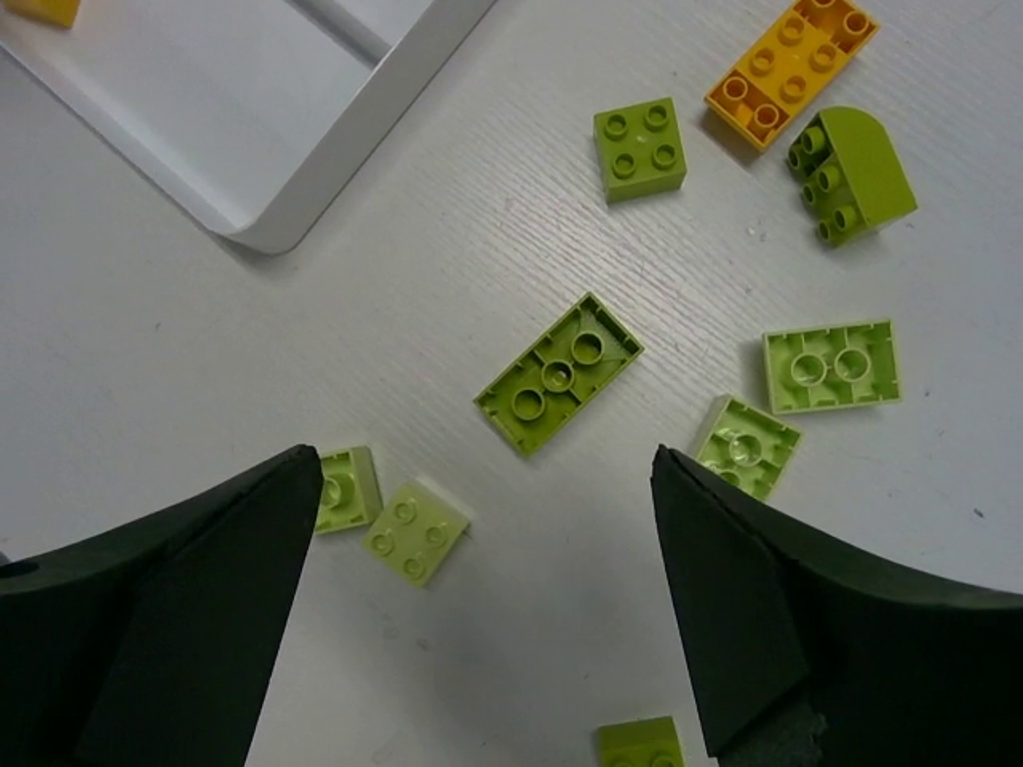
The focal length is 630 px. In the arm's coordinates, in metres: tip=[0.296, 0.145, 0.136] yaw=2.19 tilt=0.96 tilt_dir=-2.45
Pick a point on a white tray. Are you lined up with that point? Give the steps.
White tray: pixel (250, 104)
Where the gripper would land if it went straight down: (522, 453)
Gap right in the image ≈ -0.127 m
Gap up in the image ≈ 0.158 m
Image right, in the arm's axes = (cos(yaw), sin(yaw)) = (cos(2.19), sin(2.19)) = (-0.580, 0.814)
Image up, in the arm's axes = (-sin(yaw), cos(yaw)) = (-0.814, -0.580)
Move = gap right × image right + gap up × image up = -0.127 × (-0.580, 0.814) + 0.158 × (-0.814, -0.580) = (-0.055, -0.195) m
Goal = tip + move = (0.296, 0.145) + (-0.055, -0.195) = (0.241, -0.050) m
Distance to move = √((-0.055)² + (-0.195)²) = 0.203 m
Lined up (within 0.02 m)? 0.203 ≥ 0.02, so no
